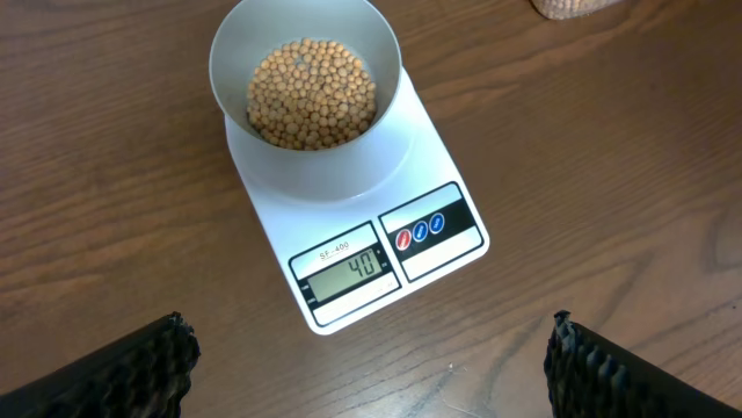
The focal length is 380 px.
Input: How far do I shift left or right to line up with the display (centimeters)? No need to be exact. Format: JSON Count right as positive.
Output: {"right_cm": -1}
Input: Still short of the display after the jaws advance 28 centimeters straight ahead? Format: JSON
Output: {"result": false}
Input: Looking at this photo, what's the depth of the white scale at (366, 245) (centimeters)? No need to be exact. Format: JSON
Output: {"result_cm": 28}
